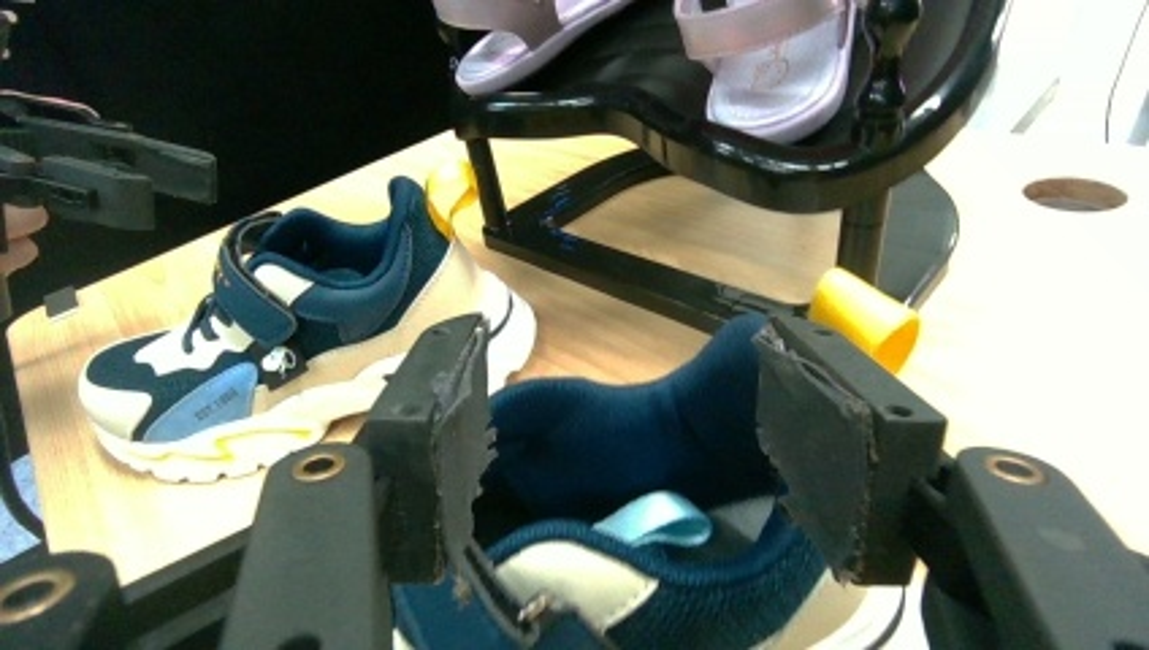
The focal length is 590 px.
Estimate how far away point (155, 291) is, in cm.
45.1
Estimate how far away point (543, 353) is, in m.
0.315
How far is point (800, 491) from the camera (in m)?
0.087
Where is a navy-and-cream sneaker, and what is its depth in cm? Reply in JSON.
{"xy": [212, 394], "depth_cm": 26.2}
